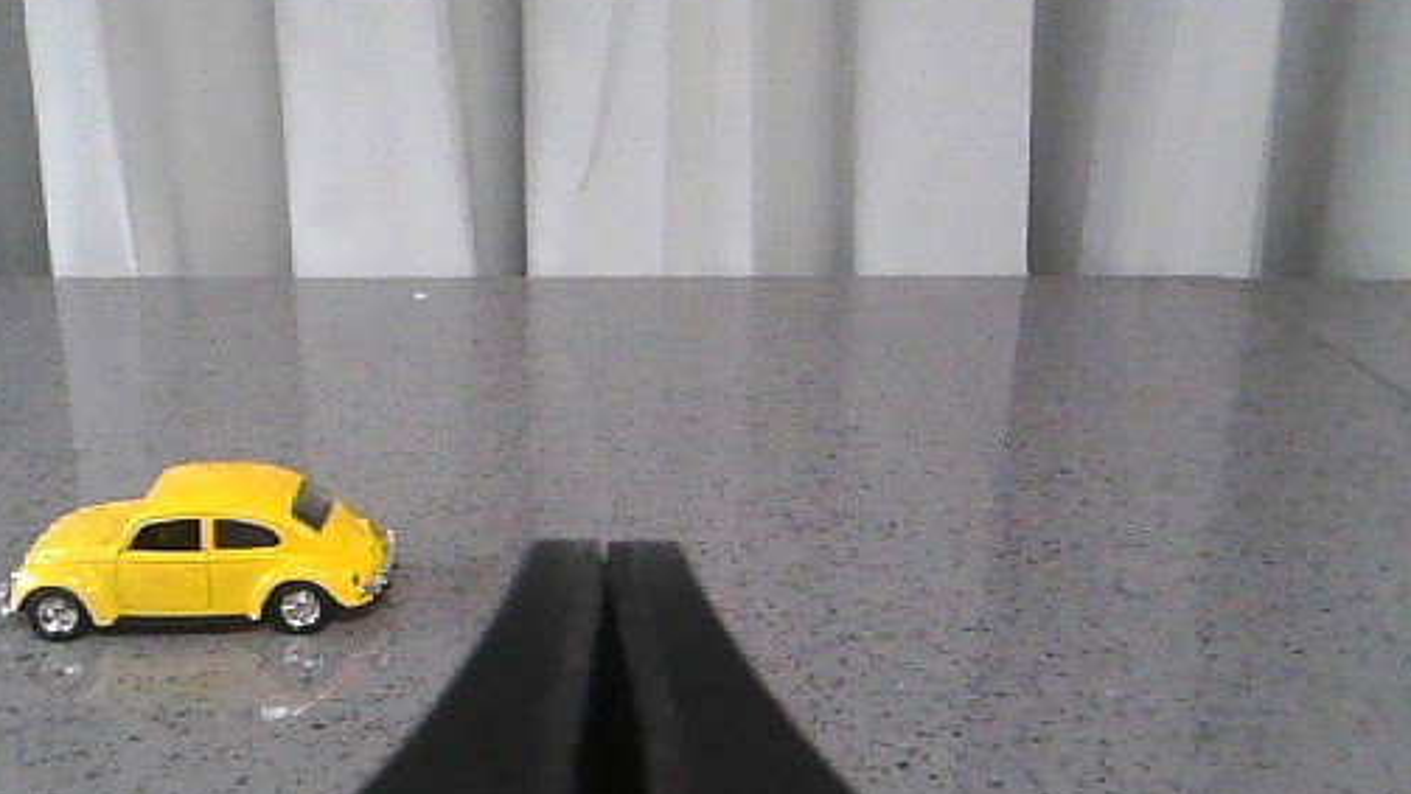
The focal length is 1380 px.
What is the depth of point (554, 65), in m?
0.730
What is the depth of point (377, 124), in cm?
74.8
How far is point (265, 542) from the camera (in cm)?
40.0
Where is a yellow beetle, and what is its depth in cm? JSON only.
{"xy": [228, 537], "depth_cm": 40.0}
